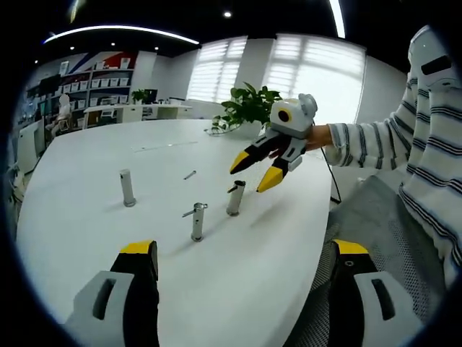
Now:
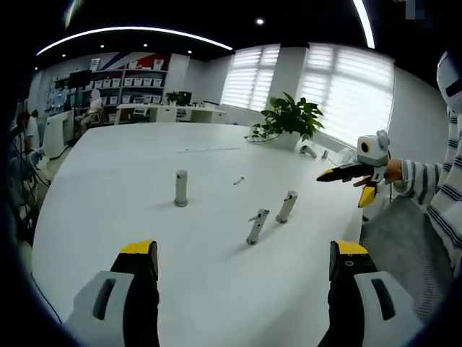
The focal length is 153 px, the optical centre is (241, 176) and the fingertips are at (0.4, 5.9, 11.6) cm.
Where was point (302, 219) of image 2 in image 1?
[254, 210]
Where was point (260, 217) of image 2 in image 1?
[196, 211]
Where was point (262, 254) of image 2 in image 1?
[209, 250]
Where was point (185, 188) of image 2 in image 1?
[131, 188]
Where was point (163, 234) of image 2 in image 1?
[111, 236]
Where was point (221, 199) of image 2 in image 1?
[168, 196]
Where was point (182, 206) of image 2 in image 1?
[130, 206]
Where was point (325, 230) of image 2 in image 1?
[282, 220]
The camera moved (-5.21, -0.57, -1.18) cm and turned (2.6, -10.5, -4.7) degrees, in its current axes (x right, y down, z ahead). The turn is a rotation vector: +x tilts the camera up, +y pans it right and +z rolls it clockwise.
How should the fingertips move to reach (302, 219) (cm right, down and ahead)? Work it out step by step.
Match in image 1: (254, 210)
Lens distortion: too large to triangulate
Depth by eye ≈ 31.0 cm
Right of the camera ≈ 13.4 cm
Down from the camera ≈ 9.4 cm
From the fingertips = (right, down, depth) - fingertips = (13.4, 9.4, 31.0) - (0.4, 5.9, 11.6) = (13.0, 3.5, 19.4) cm
Would closing now pinch that exact spot? no
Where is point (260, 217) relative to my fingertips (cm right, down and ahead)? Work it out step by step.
Match in image 1: (196, 211)
Lens distortion: too large to triangulate
Depth by eye ≈ 19.9 cm
Right of the camera = (x - centre x) · depth / focal length = (260 - 241) · 19.9 / 153 = 2.5 cm
Down from the camera = (y - centre y) · depth / focal length = (217 - 176) · 19.9 / 153 = 5.3 cm
From the fingertips = (right, down, depth) - fingertips = (2.5, 5.3, 19.9) - (0.4, 5.9, 11.6) = (2.1, -0.6, 8.3) cm
Would closing now pinch that exact spot? no
